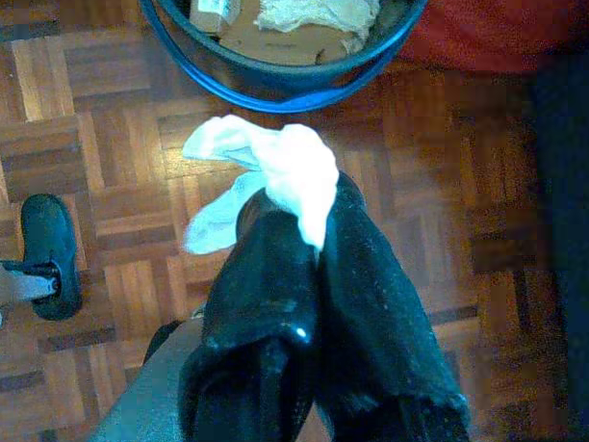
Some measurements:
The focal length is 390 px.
Of the white tissue @ (271,171) and pixel (137,263), the shallower in depth is the white tissue @ (271,171).
The distance between the camera and pixel (115,12) comes out to 600 millimeters.
From the camera's viewpoint, the farther of pixel (543,368) and pixel (230,65) is pixel (543,368).
Measured from the camera, pixel (166,9) is 412 millimeters away.
From the white tissue @ (271,171) to pixel (137,263) it is 627 millimeters.
